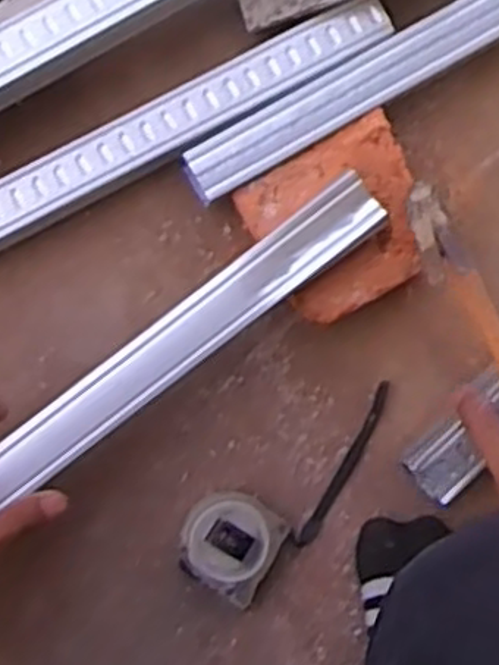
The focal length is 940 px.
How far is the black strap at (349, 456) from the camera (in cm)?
63.8
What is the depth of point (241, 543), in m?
0.601
